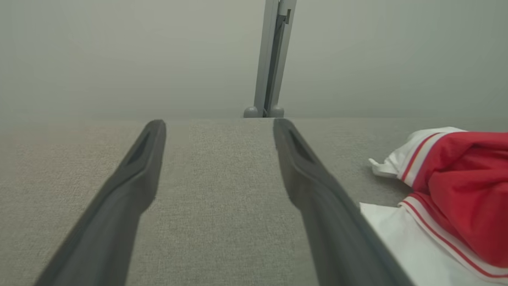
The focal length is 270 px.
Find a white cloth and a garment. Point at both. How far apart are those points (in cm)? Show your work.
White cloth: at (435, 271), depth ≈ 21.5 cm
Garment: at (491, 180), depth ≈ 22.2 cm
Gap across the image ≈ 9.1 cm
Depth gap = 22.2 - 21.5 = 0.7 cm
Total distance = √(gap across the image² + depth gap²) = √(9.1² + 0.7²) = 9.1 cm
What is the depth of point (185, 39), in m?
0.651
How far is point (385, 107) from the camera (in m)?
0.781
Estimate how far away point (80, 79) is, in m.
0.689
